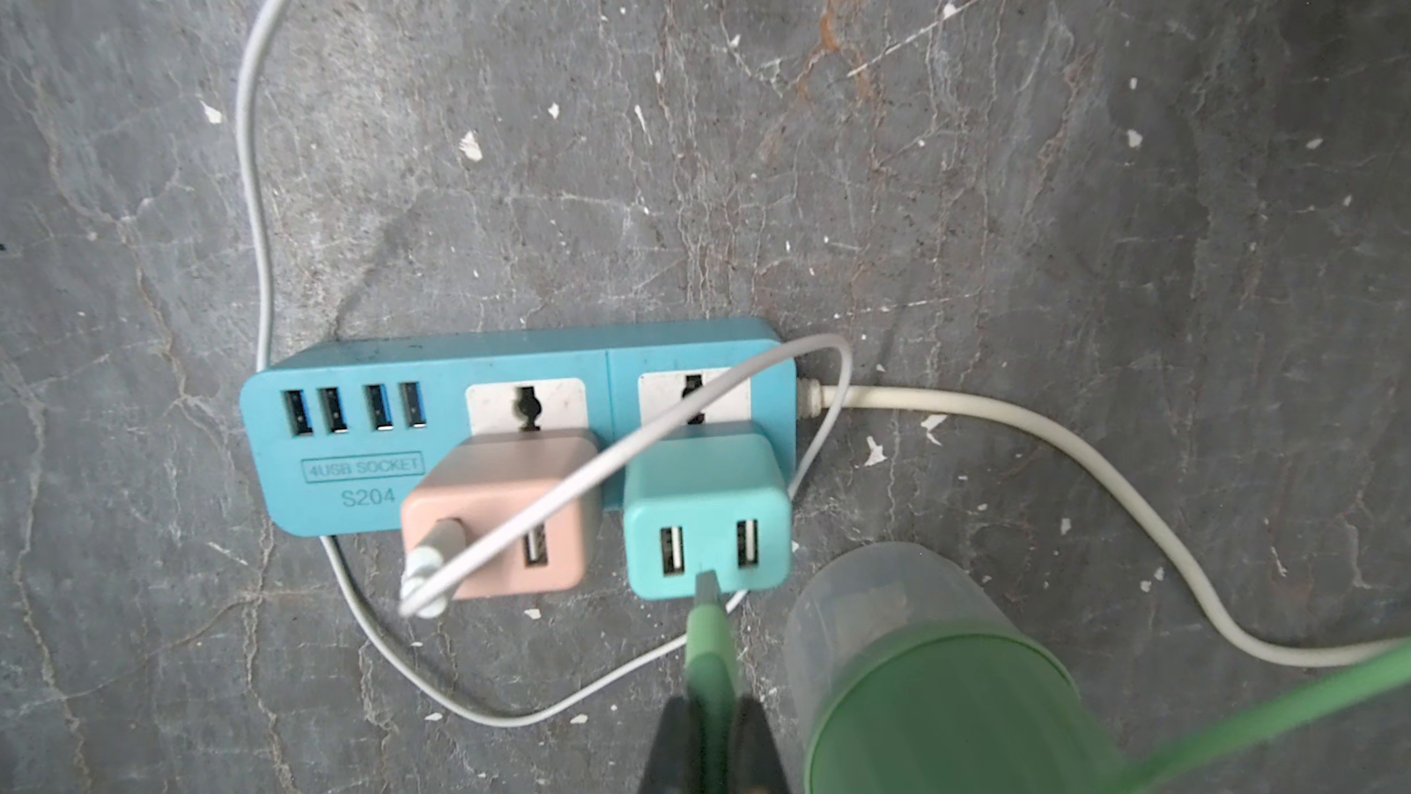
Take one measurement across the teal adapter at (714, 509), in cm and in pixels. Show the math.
Physical size ≈ 3.9 cm
Edges: (624, 517), (790, 503)
Size in pixels = √((790 − 624)² + (517 − 503)²) = 167 px
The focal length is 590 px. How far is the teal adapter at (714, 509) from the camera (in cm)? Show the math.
Distance from the camera = focal length × physical size / size in pixels = 590 × 3.9 / 167 = 13.8 cm
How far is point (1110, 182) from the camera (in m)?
0.203
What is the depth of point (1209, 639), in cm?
26.5
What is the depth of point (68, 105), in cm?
16.5
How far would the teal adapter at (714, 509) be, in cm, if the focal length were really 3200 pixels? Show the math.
Distance from the camera = focal length × physical size / size in pixels = 3200 × 3.9 / 167 = 74.7 cm
